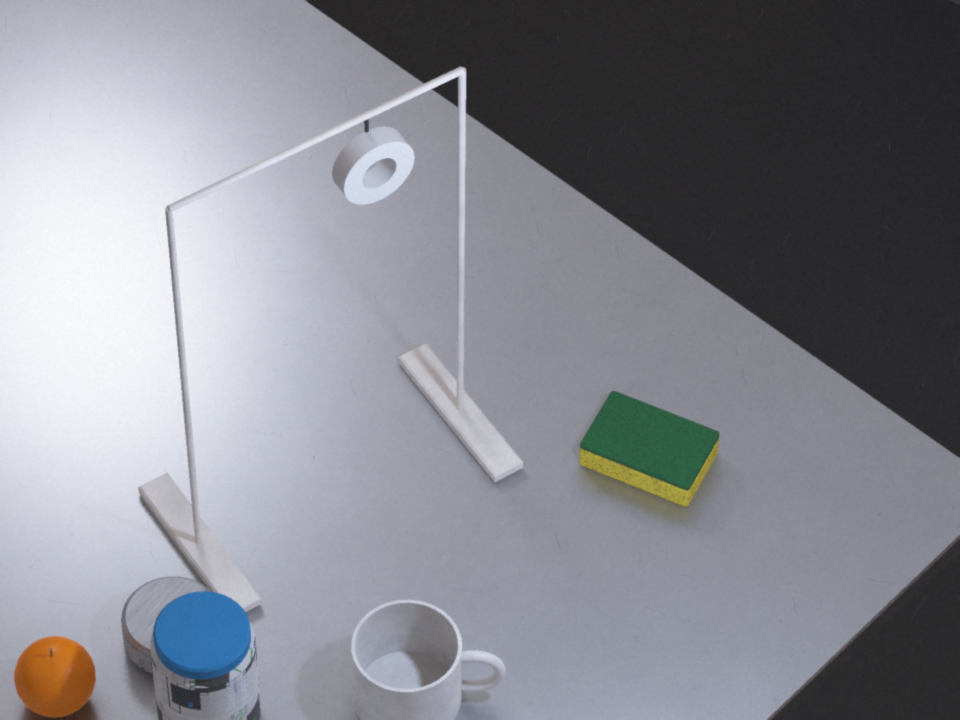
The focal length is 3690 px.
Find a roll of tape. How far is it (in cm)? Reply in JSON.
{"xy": [366, 154], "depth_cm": 292.1}
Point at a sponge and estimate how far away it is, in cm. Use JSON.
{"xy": [649, 448], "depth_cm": 324.8}
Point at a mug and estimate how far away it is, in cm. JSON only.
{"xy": [413, 664], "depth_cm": 313.8}
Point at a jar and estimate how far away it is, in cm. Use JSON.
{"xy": [205, 660], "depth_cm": 298.8}
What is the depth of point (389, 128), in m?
2.943
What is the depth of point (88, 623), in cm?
316.6
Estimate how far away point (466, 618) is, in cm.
317.2
